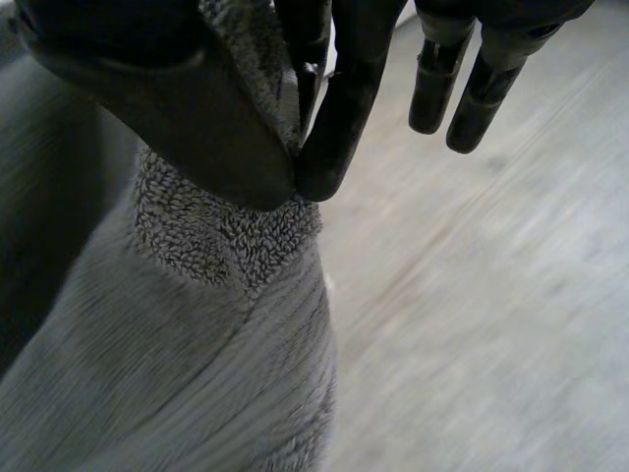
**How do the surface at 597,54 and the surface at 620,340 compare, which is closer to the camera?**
the surface at 620,340

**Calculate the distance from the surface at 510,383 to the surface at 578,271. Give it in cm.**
roughly 23.1 centimetres

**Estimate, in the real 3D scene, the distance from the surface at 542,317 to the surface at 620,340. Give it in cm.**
roughly 10.5 centimetres

